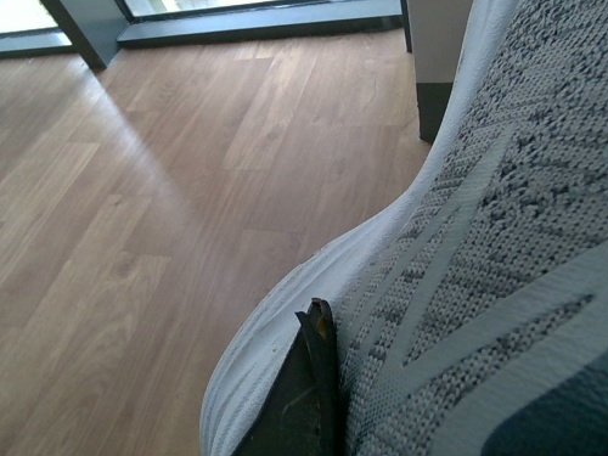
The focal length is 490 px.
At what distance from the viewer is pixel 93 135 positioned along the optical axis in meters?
1.210

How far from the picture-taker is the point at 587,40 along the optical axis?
3.17 inches

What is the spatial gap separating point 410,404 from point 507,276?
22 mm

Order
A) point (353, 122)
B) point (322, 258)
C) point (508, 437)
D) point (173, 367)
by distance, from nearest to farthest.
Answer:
point (508, 437) → point (322, 258) → point (173, 367) → point (353, 122)

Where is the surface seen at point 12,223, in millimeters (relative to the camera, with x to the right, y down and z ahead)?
(-658, -11, 1075)

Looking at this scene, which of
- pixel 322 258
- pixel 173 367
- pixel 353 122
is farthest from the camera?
pixel 353 122

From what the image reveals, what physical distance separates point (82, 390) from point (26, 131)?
89.2 cm

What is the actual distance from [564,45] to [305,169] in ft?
2.673

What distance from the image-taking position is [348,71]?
105.5 centimetres

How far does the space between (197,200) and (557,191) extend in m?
0.903

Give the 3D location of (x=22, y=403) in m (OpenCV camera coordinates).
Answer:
(-0.453, 0.282, 0.774)

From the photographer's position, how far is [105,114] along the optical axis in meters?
1.254

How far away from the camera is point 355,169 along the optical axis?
0.852 metres

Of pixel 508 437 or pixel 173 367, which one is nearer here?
pixel 508 437

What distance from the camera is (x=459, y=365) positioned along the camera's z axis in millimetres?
64

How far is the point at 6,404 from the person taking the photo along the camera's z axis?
78.1 centimetres

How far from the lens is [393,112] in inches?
36.19

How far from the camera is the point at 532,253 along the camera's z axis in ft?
0.213

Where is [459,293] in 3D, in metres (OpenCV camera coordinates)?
(0.022, 0.009, 0.069)

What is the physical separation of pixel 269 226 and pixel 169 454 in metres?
0.375

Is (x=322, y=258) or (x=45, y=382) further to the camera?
(x=45, y=382)

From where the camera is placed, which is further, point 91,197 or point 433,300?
point 91,197

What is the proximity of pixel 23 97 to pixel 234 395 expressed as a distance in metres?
1.661
